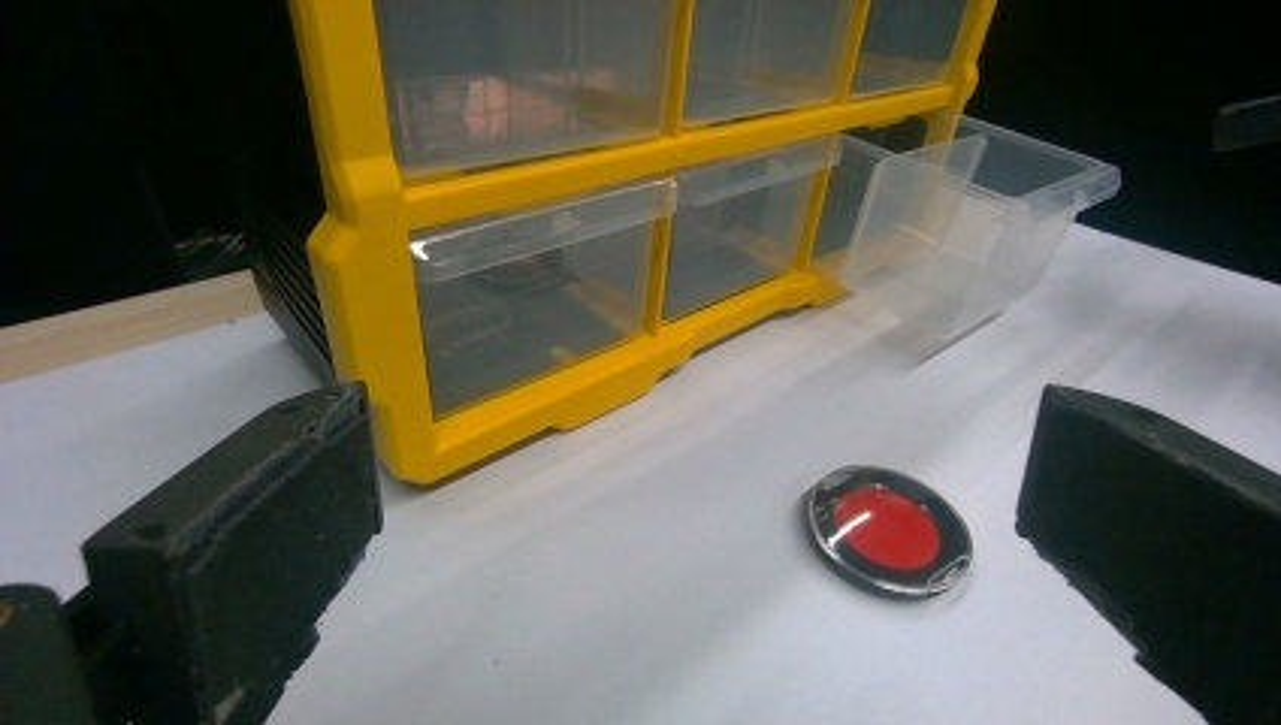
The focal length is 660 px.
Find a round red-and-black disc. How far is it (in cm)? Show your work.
Pixel: (892, 536)
Opposite edges: (827, 474), (945, 591)
Apparent span = √((945 - 827)² + (591 - 474)²) = 166 px
Actual span ≈ 6.3 cm
Depth = focal length · actual span / apparent span = 660 · 6.3 / 166 = 25.0 cm
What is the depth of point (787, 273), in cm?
39.0
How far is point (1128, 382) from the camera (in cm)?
37.1
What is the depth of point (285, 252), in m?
0.26
